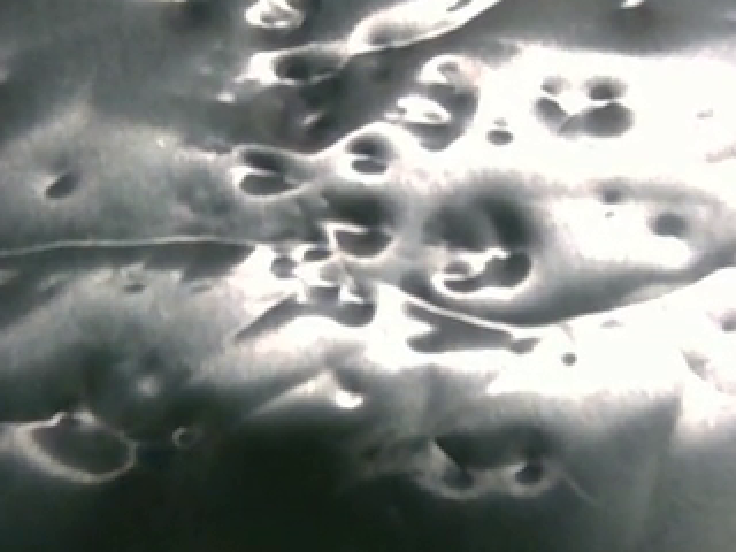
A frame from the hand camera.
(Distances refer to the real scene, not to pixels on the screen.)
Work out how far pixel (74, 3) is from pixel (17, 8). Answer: 0.4cm.
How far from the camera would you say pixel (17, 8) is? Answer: 5.9cm.
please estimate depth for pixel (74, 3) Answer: 5.9cm.
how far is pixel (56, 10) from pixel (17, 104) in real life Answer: 0.7cm.
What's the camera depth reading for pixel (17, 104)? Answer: 5.8cm.
